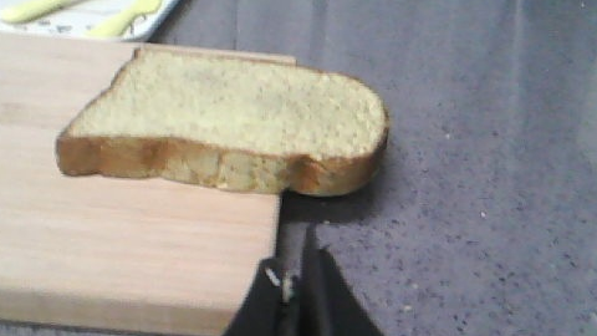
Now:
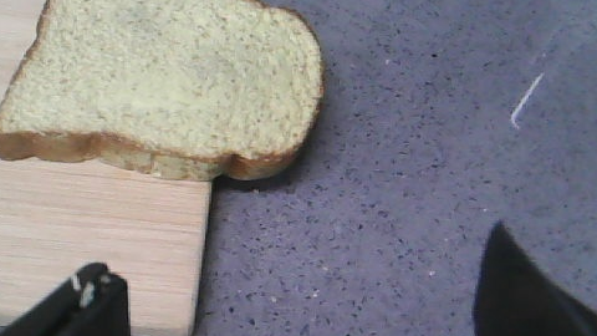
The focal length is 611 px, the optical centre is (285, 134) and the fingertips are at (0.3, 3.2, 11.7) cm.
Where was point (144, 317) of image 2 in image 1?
[213, 297]
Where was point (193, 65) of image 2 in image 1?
[257, 101]
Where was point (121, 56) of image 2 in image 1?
[189, 96]
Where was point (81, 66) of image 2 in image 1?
[151, 100]
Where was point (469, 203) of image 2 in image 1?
[568, 237]
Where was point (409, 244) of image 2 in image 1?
[510, 268]
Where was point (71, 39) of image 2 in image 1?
[143, 86]
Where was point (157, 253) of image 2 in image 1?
[224, 245]
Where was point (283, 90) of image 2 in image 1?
[348, 120]
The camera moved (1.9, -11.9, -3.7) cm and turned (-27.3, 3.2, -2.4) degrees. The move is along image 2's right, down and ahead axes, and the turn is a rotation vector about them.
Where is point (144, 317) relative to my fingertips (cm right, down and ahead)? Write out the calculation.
Same point in image 1: (213, 297)
Lens distortion: small
With the camera's turn undone = (213, 297) rotated by (27.3, -3.2, 2.4) degrees = (178, -4)
Disparity in y = -4 − 317 = -321 px
Pixels from centre = -4 − 134 = -138 px
Depth = (focal length × move down − pixels from centre × move ahead) ÷ disparity = (611 × (-11.9) − (-138) × (-3.7)) ÷ (-321) = (-7270.9 − 510.6) ÷ (-321) = -7781.5 ÷ (-321) = 24.2 cm
Right of the camera = (x − centre x) × depth ÷ focal length = (144 − 285) × 24.2 ÷ 611 = -5.6 cm
Down from the camera = (y − centre y) × depth ÷ focal length = (317 − 134) × 24.2 ÷ 611 = 7.2 cm
From the fingertips = (right, down, depth) − fingertips = (-5.6, 7.2, 24.2) − (0.3, 3.2, 11.7) = (-5.9, 4.0, 12.5) cm
Would the fingertips close on that exact spot? no
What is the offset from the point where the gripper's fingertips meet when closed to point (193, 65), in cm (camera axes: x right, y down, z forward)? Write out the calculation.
Same point in image 1: (257, 101)
Lens distortion: small
With the camera's turn undone = (257, 101) rotated by (27.3, -3.2, 2.4) degrees = (223, -228)
Disparity in y = -228 − 65 = -293 px
Pixels from centre = -228 − 134 = -362 px
Depth = (focal length × move down − pixels from centre × move ahead) ÷ disparity = (611 × (-11.9) − (-362) × (-3.7)) ÷ (-293) = (-7270.9 − 1339.4) ÷ (-293) = -8610.3 ÷ (-293) = 29.4 cm
Right of the camera = (x − centre x) × depth ÷ focal length = (193 − 285) × 29.4 ÷ 611 = -4.4 cm
Down from the camera = (y − centre y) × depth ÷ focal length = (65 − 134) × 29.4 ÷ 611 = -3.3 cm
From the fingertips = (right, down, depth) − fingertips = (-4.4, -3.3, 29.4) − (0.3, 3.2, 11.7) = (-4.7, -6.5, 17.7) cm
Would the fingertips close on that exact spot? no
